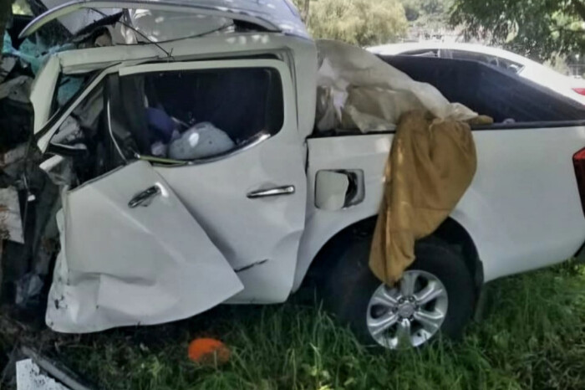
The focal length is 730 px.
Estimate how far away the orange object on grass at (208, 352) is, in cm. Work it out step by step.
Opposite edges: (187, 350), (230, 352)
Real size: about 23.7 cm
Apparent size = sqrt((230 - 187)^2 + (352 - 350)^2) = 43 px
Depth = focal length * real size / apparent size = 730 * 23.7 / 43 = 402.3 cm
